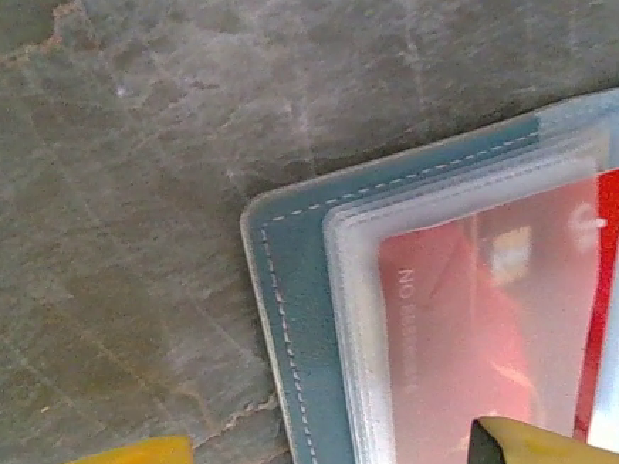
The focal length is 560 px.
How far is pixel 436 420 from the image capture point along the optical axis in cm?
12.2

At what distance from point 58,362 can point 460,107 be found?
0.272ft

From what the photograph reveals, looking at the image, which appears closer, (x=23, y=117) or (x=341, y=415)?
(x=23, y=117)

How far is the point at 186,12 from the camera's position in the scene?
0.260 feet

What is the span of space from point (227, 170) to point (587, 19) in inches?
2.87

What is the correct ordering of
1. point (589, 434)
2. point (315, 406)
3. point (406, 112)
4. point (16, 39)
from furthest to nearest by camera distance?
1. point (589, 434)
2. point (315, 406)
3. point (406, 112)
4. point (16, 39)

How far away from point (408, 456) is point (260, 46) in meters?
0.094

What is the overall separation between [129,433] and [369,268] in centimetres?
5.4

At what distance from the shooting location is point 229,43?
0.272 ft

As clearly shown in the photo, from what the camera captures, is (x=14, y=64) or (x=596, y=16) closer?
(x=14, y=64)

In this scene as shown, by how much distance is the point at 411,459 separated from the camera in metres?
0.126

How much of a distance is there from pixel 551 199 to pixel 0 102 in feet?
0.311

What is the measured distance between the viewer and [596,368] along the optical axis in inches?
5.27

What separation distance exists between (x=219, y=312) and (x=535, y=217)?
6.3 centimetres

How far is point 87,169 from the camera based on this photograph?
0.083 meters

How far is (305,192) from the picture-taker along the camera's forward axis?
0.097m

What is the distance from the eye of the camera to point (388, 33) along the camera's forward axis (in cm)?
9.1

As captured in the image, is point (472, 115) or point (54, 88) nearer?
point (54, 88)

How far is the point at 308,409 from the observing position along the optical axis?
0.118m

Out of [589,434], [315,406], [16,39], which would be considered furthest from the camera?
[589,434]

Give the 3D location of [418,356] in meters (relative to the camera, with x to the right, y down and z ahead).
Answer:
(0.022, 0.026, 0.113)

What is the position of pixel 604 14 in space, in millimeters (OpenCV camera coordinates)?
(56, -41, 104)

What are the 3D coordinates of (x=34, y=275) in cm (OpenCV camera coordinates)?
(-4.2, 0.7, 8.6)
